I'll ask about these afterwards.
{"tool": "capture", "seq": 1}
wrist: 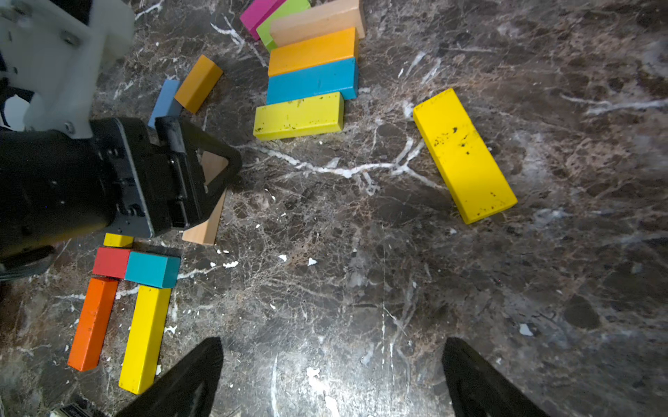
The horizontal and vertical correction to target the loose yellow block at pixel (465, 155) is 9 centimeters to the right and 5 centimeters up.
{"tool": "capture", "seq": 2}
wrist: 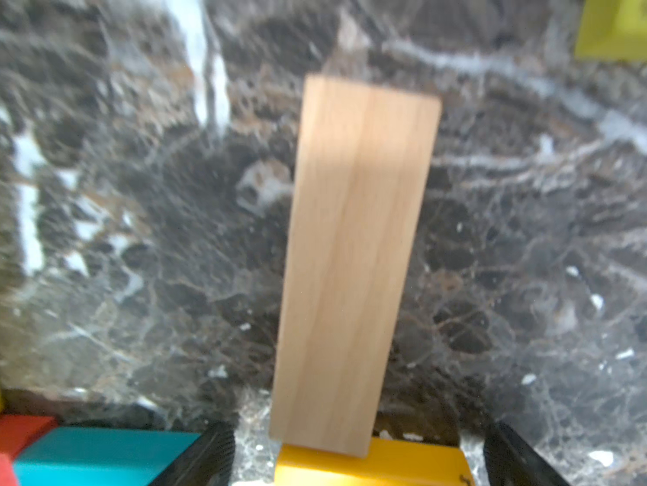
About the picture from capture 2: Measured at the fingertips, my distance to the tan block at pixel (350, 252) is 6 centimeters.
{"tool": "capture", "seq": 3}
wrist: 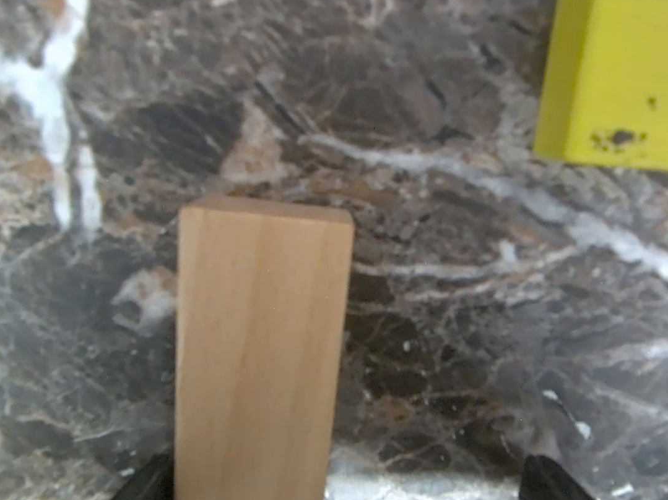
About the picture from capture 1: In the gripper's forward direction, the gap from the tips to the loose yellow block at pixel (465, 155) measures 10 centimeters.
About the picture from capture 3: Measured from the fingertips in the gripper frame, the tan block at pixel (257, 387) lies 2 centimeters to the left, 3 centimeters up and 1 centimeter back.
